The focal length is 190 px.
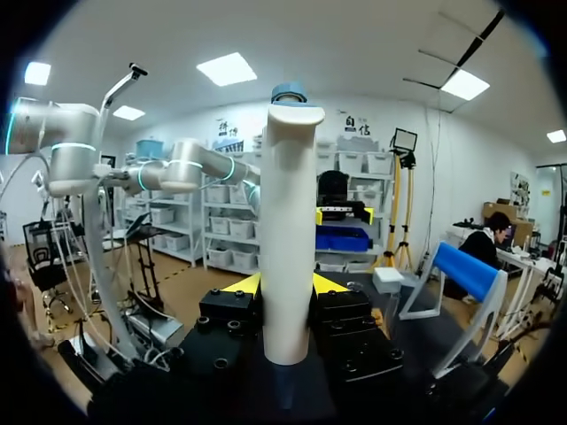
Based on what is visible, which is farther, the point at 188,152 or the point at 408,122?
the point at 408,122

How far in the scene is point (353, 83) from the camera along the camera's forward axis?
6.540 ft

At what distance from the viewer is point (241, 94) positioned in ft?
8.096

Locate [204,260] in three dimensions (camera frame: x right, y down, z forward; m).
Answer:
(-1.188, 0.772, 2.412)

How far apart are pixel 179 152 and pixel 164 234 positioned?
290.4 centimetres

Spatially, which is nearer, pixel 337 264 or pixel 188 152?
pixel 188 152

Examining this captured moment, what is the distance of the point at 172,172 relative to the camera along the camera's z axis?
518 mm

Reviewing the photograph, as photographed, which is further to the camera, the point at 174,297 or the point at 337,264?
the point at 337,264

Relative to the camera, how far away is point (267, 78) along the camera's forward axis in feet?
6.720

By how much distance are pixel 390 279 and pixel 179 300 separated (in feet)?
6.323

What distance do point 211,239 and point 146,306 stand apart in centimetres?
178.4

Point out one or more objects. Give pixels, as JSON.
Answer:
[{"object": "pipette", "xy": [285, 230]}]

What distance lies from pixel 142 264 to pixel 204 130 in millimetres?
2451

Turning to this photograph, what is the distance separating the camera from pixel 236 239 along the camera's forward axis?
7.362 feet

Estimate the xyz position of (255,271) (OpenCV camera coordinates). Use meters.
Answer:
(-0.406, 0.826, 2.270)

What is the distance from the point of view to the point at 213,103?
269.0cm

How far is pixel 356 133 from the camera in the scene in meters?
2.335

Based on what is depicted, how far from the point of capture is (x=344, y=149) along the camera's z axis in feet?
7.769
